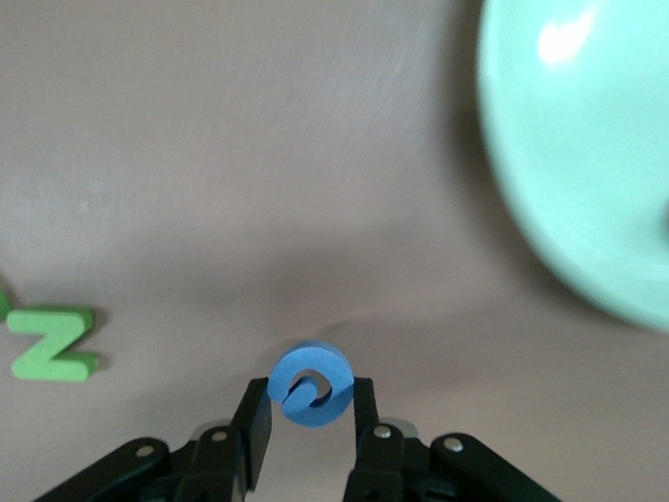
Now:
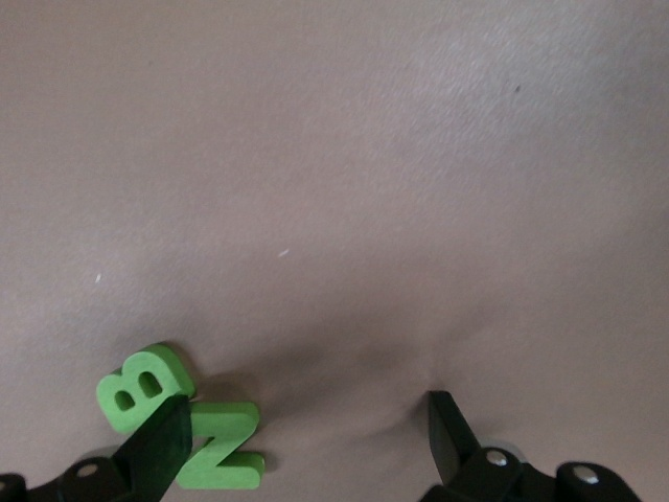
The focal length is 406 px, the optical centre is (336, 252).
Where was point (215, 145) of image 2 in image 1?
[23, 103]
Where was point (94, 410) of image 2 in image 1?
out of view
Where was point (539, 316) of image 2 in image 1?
[293, 288]
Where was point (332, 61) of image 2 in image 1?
[134, 44]
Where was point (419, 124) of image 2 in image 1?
[205, 113]
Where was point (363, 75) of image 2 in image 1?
[160, 62]
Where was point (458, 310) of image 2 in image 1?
[227, 275]
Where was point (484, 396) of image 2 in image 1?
[244, 349]
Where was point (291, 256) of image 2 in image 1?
[88, 211]
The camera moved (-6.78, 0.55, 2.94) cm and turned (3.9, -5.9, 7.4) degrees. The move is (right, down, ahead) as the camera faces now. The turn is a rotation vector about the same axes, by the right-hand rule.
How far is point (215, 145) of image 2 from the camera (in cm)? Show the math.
In image 1: (23, 103)
Lens distortion: small
Corrected for the turn = (23, 103) rotated by (-3.9, 5.9, -7.4) degrees = (77, 178)
Parallax in x = 77 - 215 = -138 px
Pixels from centre = 77 - 336 = -259 px
Depth = (focal length * move right - pixels from centre * move ahead) / parallax = (406 * (-6.78) - (-259) * 2.94) / (-138) = (-2752.68 - (-761.46)) / (-138) = -1991.22 / (-138) = 14.4 cm
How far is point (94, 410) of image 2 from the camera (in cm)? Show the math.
In image 1: out of view, so can't triangulate
Estimated depth: about 15.6 cm
